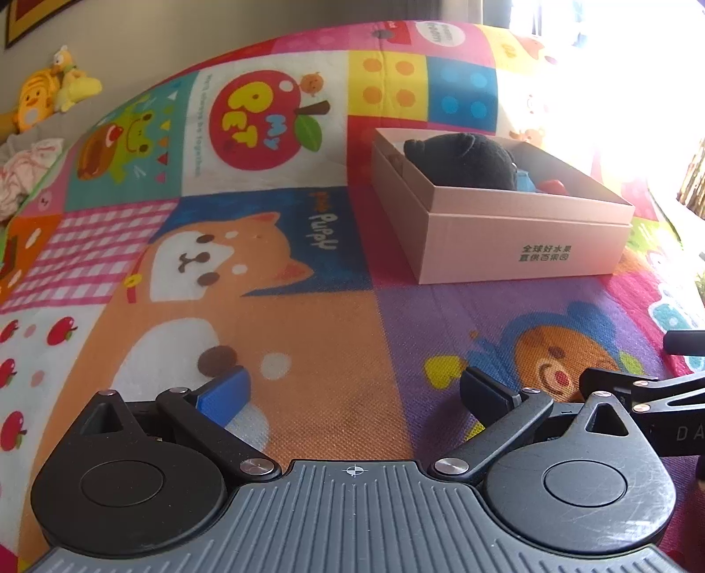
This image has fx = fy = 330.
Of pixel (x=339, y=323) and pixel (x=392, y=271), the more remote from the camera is pixel (x=392, y=271).
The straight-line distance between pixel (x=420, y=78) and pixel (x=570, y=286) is 0.30 m.
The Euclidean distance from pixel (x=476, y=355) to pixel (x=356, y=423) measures 0.08 m.
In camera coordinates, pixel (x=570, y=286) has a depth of 0.22 m.
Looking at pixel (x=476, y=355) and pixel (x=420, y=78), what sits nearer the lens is pixel (x=476, y=355).
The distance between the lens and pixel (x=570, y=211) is 0.19 m.
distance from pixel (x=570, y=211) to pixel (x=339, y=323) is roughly 0.18 m
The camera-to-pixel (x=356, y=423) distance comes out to 0.14 m.
